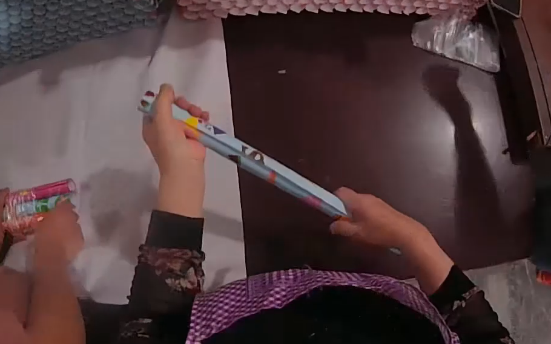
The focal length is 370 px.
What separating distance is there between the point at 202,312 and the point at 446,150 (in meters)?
0.59

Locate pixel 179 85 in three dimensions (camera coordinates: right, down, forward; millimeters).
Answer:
(-179, -164, 672)

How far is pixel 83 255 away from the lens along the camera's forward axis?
1.971ft

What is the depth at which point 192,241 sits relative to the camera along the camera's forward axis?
0.45 metres

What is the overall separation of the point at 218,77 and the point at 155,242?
35.8 centimetres

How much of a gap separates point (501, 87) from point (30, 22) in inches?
38.26

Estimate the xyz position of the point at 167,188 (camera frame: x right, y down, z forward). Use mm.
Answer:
(-131, 19, 438)

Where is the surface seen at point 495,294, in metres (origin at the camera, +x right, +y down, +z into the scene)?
(0.960, 0.516, 1.348)

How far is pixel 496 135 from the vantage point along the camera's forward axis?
682mm

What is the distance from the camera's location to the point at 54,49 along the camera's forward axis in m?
0.68

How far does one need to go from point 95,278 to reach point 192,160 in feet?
1.06

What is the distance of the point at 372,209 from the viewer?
49.1 centimetres

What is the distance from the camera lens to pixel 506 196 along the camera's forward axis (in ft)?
2.16

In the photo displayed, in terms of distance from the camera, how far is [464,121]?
0.70 meters

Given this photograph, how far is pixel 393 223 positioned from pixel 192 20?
0.54 meters

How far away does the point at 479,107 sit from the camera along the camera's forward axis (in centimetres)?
69.8

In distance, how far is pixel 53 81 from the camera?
0.67m

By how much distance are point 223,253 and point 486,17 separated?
797mm
